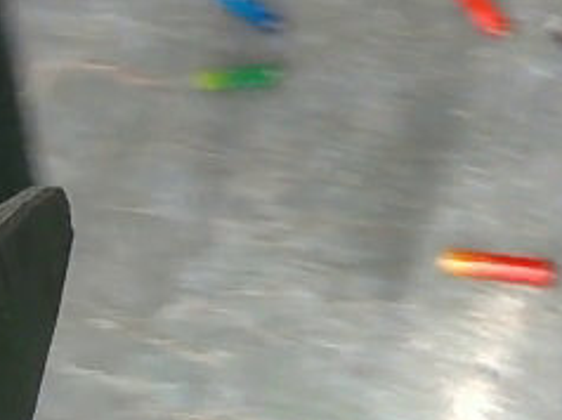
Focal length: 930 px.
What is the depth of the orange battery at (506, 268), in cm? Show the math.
Physical span ≈ 4.7 cm
Endpoints: (437, 260), (554, 274)
Span in the image = √((554 − 437)² + (274 − 260)²) = 118 px
Distance from the camera = focal length × physical span ÷ span in the image = 930 × 4.7 ÷ 118 = 37.0 cm
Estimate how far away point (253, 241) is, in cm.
42.1
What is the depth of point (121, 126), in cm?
47.8
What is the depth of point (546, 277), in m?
0.350
